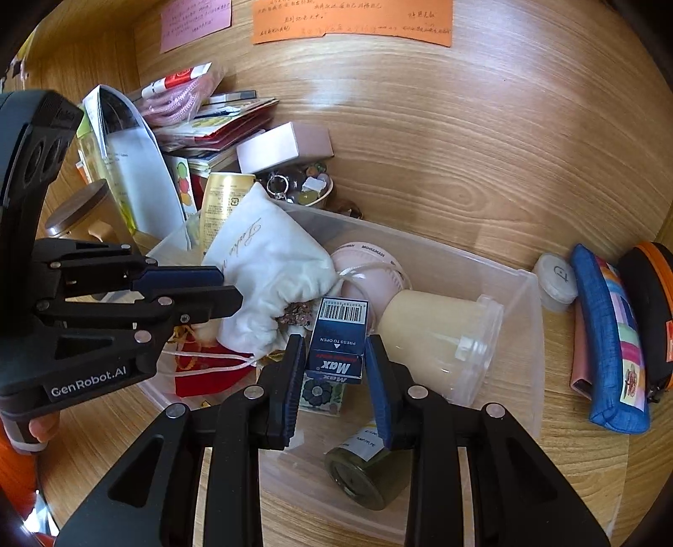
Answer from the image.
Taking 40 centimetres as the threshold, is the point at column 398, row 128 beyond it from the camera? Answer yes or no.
No

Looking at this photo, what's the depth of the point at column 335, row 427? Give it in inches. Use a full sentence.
In this image, the depth of the point at column 335, row 427 is roughly 5.9 inches.

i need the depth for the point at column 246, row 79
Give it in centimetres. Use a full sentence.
The point at column 246, row 79 is at a depth of 22.8 centimetres.

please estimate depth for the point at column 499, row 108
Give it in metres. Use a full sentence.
The distance from the camera to the point at column 499, row 108 is 0.160 metres.

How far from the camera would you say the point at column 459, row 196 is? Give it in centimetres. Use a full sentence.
The point at column 459, row 196 has a depth from the camera of 23.9 centimetres.

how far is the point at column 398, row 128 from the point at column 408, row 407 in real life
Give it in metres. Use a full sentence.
Taking depth into account, the point at column 408, row 407 and the point at column 398, row 128 are 0.243 metres apart.

